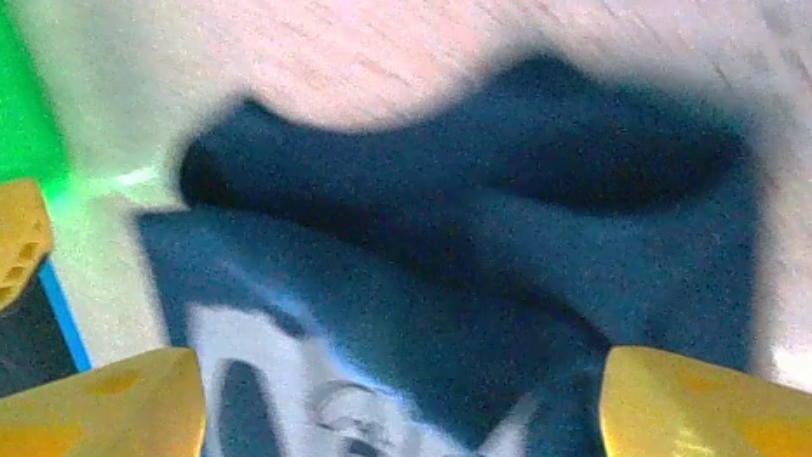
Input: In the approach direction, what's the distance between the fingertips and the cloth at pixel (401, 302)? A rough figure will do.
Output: 3 in
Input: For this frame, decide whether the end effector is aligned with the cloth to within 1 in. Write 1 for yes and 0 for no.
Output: 0
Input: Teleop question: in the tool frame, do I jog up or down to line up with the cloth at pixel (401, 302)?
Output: down
